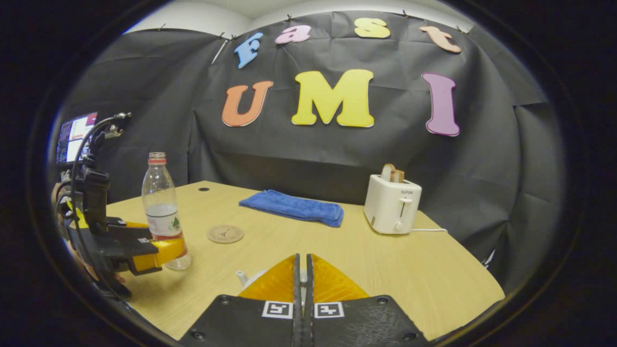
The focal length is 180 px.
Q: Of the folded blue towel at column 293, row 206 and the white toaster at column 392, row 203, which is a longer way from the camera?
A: the folded blue towel
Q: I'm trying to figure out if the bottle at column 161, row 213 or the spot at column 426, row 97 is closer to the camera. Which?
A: the bottle at column 161, row 213
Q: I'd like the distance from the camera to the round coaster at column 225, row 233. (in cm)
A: 36.7 cm
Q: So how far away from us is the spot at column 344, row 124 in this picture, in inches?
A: 26.0 in
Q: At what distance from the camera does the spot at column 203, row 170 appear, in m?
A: 0.932 m
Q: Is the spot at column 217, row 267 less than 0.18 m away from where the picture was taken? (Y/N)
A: N
